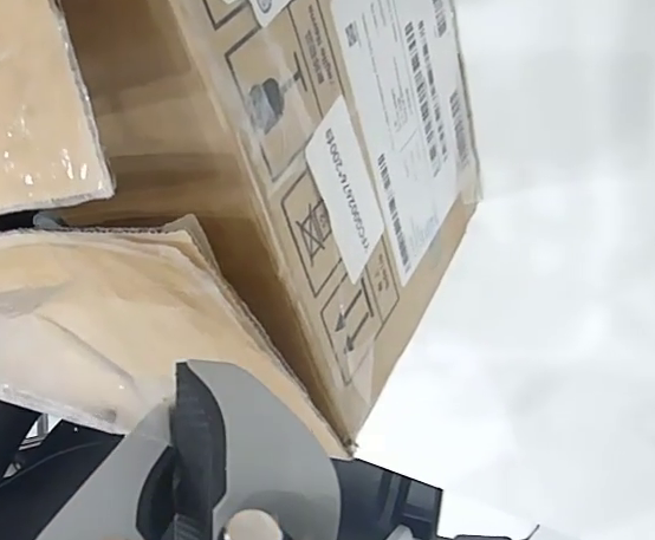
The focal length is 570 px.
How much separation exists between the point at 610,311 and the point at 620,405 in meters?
0.07

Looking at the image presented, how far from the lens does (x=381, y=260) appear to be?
0.678 ft

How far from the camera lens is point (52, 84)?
11.1 cm

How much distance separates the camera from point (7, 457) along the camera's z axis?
917 mm

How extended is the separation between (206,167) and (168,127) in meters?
0.01

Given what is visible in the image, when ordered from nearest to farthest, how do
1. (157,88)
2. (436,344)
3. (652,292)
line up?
(157,88), (652,292), (436,344)

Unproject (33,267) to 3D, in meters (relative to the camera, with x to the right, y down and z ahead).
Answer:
(-0.093, -0.001, 0.169)

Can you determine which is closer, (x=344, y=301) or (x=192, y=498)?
(x=192, y=498)

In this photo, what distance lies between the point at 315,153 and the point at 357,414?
0.09m

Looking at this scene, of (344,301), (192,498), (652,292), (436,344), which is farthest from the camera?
(436,344)

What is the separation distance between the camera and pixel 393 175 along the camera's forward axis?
213mm

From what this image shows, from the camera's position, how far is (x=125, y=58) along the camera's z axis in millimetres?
135

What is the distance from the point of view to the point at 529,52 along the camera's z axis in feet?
0.86

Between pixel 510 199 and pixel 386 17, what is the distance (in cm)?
13.2

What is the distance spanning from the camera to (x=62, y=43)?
0.344 ft

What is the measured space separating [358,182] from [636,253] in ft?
0.56

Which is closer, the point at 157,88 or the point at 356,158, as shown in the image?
the point at 157,88

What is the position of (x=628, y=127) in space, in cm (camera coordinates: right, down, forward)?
(12.0, -5.5, 26.5)

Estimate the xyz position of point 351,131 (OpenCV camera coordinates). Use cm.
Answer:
(0.6, -4.0, 18.6)

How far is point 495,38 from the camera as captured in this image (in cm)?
26.2

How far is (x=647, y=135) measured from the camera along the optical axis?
0.868 feet

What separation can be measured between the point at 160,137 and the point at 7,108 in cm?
3.8

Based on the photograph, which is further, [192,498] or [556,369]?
[556,369]
